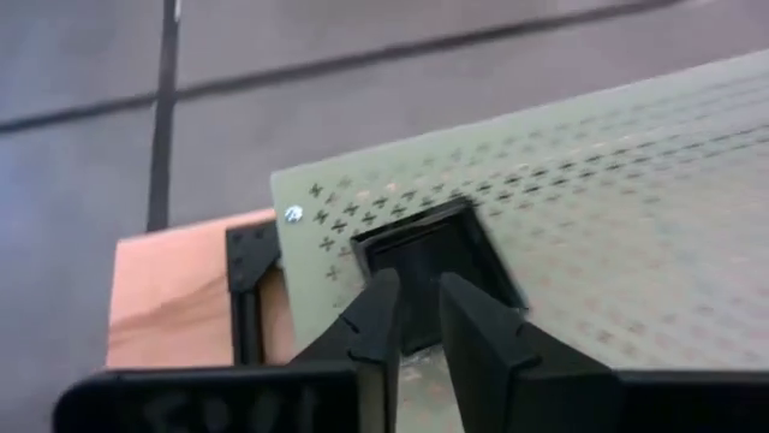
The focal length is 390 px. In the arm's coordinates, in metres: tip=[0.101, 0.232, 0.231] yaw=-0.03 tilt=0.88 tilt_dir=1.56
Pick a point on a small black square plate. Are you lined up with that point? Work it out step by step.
Small black square plate: at (434, 242)
Spot straight below the gripper: (416, 345)
Error right in the picture ~ 0.011 m
Error up in the picture ~ 0.047 m
Picture right, in the arm's axes = (cos(yaw), sin(yaw)) = (cos(-0.03), sin(-0.03)) = (1.000, -0.030)
Picture up, in the arm's axes = (-sin(yaw), cos(yaw)) = (0.030, 1.000)
Move = error right * picture right + error up * picture up = 0.011 * (1.000, -0.030) + 0.047 * (0.030, 1.000) = (0.012, 0.047) m
Target = tip + move = (0.101, 0.232) + (0.012, 0.047) = (0.113, 0.279) m
Distance to move = sqrt(0.012**2 + 0.047**2) = 0.049 m
Lined up (within 0.02 m)? 0.049 >= 0.02, so no
